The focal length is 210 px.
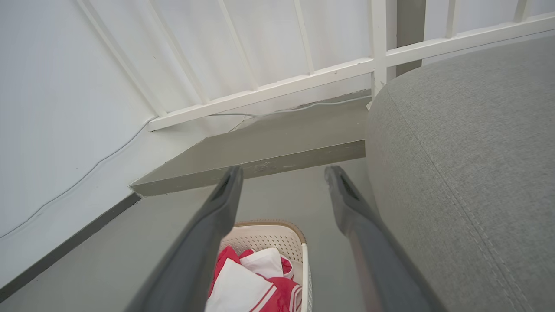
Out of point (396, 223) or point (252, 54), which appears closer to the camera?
point (396, 223)

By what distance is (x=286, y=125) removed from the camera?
85.3cm

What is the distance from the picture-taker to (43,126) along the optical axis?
63.3 centimetres

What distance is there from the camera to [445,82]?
0.29 metres

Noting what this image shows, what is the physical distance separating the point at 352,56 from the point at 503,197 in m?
0.82

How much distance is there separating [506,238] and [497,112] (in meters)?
0.14

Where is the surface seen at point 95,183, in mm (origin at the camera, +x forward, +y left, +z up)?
(783, 701, -117)

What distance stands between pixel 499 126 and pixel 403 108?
0.401 feet

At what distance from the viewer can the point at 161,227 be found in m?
0.73

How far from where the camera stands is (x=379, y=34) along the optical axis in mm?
597

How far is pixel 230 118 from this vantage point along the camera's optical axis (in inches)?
41.07

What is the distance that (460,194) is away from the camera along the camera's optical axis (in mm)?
194

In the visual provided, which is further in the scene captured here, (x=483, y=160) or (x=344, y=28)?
(x=344, y=28)

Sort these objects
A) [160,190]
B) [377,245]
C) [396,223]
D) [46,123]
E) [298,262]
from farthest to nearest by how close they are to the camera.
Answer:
[160,190]
[46,123]
[298,262]
[396,223]
[377,245]

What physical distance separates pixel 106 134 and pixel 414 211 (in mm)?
946

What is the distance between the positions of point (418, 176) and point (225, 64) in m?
0.88

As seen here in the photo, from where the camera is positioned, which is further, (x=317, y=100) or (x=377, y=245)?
(x=317, y=100)

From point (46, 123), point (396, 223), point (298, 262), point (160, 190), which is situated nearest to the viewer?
point (396, 223)

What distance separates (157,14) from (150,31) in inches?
7.59

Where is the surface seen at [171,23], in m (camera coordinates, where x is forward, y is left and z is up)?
(0.769, 0.401, 0.482)

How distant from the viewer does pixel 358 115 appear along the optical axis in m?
0.75

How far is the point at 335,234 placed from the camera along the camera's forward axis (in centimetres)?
52.2

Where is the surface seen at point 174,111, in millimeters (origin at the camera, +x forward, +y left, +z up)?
(867, 428, 174)
